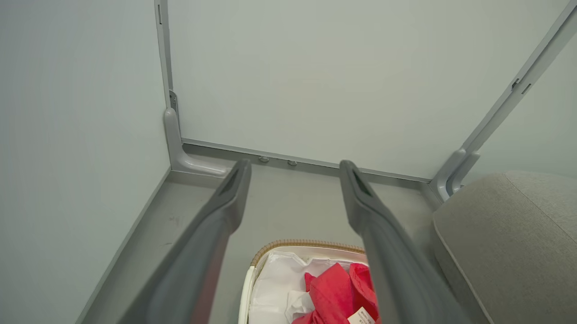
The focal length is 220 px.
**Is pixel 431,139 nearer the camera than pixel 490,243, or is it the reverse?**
Of pixel 431,139 and pixel 490,243, the lower depth value goes to pixel 490,243.

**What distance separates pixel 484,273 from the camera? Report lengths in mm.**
Relative to the camera, pixel 484,273 sits at a depth of 447 mm.

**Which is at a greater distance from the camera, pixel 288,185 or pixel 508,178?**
Of pixel 288,185 and pixel 508,178, the more remote from the camera is pixel 288,185.

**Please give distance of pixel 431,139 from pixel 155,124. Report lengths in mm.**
The actual distance between pixel 431,139 and pixel 155,124 is close to 809 mm.

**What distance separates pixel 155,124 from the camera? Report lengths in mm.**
Looking through the camera, pixel 155,124 is about 471 mm away.

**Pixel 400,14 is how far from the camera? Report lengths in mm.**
From the viewpoint of this photo, pixel 400,14 is 507 mm away.

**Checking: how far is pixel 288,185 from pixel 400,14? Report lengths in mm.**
The segment joining pixel 288,185 and pixel 400,14 has a length of 569 mm.

